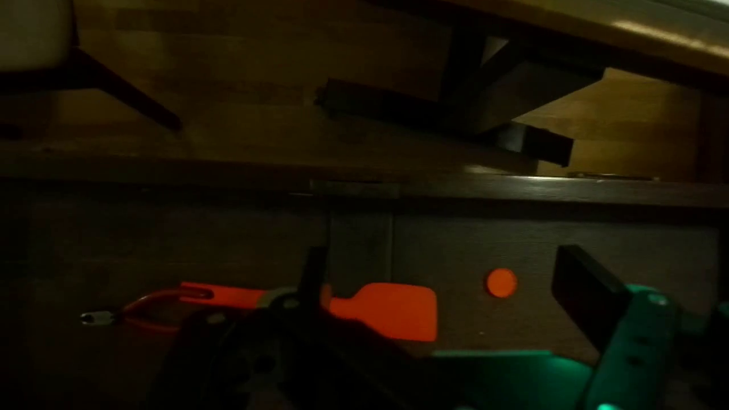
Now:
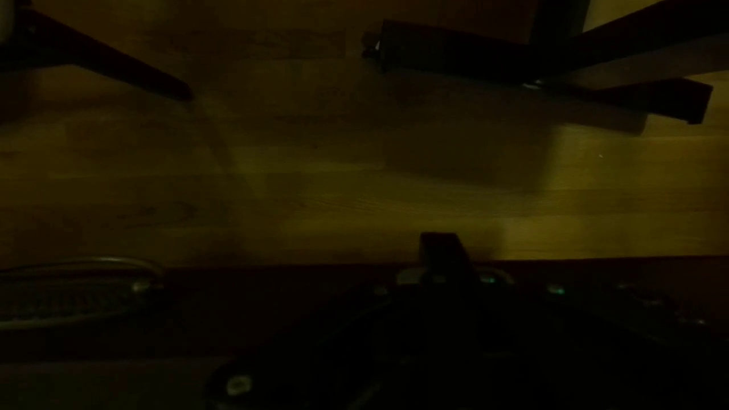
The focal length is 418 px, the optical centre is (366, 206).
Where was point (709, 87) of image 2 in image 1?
[571, 140]
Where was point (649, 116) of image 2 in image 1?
[539, 163]
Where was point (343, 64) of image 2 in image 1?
[300, 110]
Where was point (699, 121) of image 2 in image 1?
[567, 164]
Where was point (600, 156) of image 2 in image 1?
hidden
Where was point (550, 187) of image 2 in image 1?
hidden
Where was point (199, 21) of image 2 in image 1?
[192, 72]
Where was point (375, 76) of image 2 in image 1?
[324, 119]
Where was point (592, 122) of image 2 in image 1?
[492, 164]
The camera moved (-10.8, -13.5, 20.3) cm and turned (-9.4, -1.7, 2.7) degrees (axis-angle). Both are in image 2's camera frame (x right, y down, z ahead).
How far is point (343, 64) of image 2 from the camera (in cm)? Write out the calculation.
Match in image 1: (300, 110)
Lens distortion: small
With the camera's turn undone = (300, 110) rotated by (9.4, 1.7, -2.7) degrees = (303, 38)
Shift in x = 303 - 343 = -40 px
Pixels from centre = 303 - 366 = -63 px
Depth = (focal length · move right - pixels from centre · move ahead) / shift = (418 · (-10.8) - (-63) · 20.3) / (-40) = (-4514.4 - (-1278.9)) / (-40) = -3235.5 / (-40) = 80.9 cm
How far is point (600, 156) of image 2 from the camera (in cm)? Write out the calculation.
Match in image 1: hidden, so can't triangulate
Depth by eye ≈ 88.2 cm
